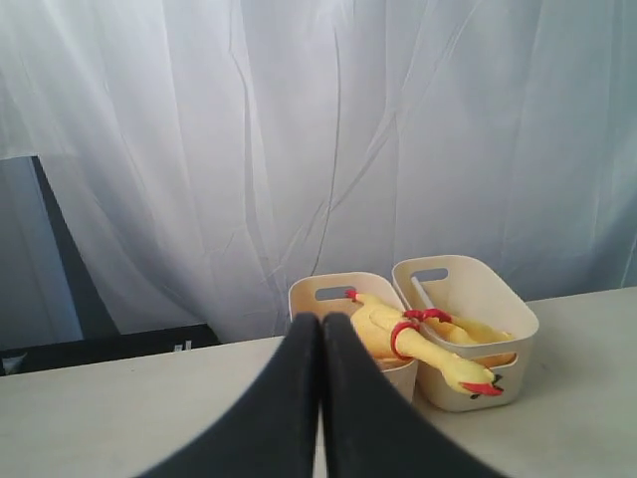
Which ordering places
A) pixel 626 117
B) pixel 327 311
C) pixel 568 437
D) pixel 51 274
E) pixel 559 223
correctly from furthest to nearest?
pixel 51 274
pixel 559 223
pixel 626 117
pixel 327 311
pixel 568 437

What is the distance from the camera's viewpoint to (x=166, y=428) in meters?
0.759

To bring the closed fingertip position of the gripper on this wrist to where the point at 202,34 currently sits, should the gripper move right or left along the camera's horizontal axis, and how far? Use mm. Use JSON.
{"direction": "left", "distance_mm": 193}

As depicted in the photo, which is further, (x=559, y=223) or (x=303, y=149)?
(x=559, y=223)

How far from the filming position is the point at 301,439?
68 millimetres

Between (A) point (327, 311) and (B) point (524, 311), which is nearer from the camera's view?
(B) point (524, 311)

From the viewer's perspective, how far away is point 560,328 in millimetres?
953

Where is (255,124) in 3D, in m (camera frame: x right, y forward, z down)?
(-0.114, 0.905, -0.169)

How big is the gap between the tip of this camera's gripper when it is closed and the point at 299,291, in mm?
735

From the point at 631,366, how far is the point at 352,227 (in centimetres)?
55.2

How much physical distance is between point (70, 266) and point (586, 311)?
1.134m

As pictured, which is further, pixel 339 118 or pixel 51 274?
pixel 51 274

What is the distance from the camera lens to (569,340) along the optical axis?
0.919 meters

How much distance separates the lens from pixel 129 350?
120.9 cm

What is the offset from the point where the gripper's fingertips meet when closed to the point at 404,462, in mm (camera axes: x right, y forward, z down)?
(9, -58, -1)

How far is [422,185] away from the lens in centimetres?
100.2

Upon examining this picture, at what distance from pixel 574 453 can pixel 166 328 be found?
3.106 ft

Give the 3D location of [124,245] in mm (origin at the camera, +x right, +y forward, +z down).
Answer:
(-418, 1071, 63)

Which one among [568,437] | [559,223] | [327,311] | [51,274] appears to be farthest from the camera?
[51,274]

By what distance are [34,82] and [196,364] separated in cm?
56.9

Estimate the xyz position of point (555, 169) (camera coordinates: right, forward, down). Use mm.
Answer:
(493, 1019, -97)

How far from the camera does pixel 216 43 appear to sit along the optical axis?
0.833 metres

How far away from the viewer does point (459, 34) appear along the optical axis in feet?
2.854

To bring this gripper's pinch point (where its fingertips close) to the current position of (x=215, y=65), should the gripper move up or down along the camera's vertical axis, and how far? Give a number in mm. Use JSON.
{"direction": "up", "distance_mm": 293}

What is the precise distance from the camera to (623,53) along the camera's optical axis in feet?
3.011

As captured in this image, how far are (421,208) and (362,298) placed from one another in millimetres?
295

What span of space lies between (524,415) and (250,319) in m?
0.600
